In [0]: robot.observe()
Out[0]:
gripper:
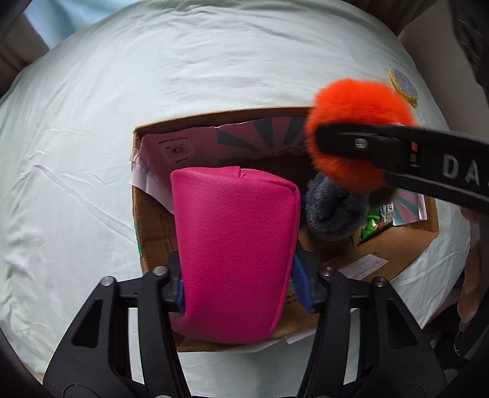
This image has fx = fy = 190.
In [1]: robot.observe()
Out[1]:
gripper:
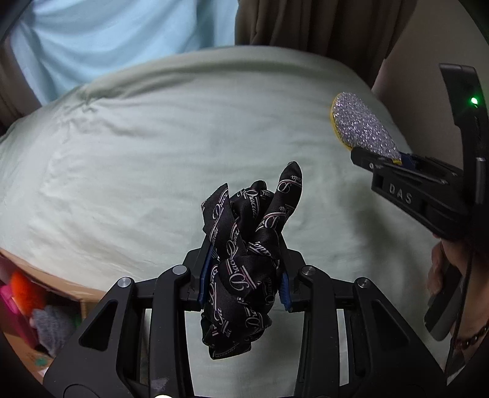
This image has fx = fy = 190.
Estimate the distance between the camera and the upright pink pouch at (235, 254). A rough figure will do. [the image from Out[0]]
0.08 m.
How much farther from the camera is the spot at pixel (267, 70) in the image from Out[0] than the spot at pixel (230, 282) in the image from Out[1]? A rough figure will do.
0.19 m.
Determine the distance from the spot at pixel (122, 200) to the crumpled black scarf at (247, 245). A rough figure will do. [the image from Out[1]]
0.21 m.
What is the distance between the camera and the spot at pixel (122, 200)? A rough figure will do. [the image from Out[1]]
0.22 m.
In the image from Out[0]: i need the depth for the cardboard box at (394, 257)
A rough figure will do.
0.14 m.
